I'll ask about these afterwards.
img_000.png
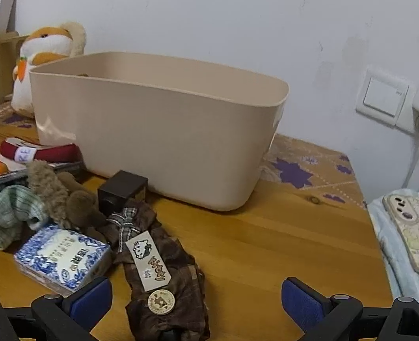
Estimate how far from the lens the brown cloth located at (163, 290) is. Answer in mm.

about 151 mm

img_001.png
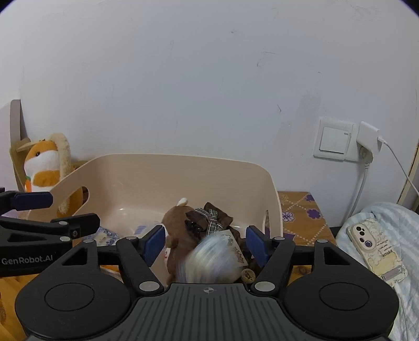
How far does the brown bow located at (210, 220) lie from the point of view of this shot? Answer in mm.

about 218 mm

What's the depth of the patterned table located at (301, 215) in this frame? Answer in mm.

about 348 mm

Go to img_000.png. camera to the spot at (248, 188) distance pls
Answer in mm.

about 293 mm

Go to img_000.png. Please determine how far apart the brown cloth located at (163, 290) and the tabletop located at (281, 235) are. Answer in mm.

about 161 mm

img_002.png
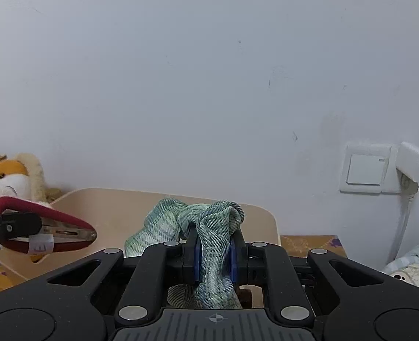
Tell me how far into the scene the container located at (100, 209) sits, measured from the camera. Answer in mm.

about 391 mm

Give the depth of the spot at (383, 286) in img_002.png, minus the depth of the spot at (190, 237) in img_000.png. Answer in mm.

-199 mm

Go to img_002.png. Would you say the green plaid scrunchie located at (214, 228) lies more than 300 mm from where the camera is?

no

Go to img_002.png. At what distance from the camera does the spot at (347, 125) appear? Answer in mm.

about 401 mm

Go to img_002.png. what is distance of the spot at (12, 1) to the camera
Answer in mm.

about 372 mm

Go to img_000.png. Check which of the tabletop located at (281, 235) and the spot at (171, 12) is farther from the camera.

the spot at (171, 12)

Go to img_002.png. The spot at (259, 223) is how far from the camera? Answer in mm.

about 331 mm

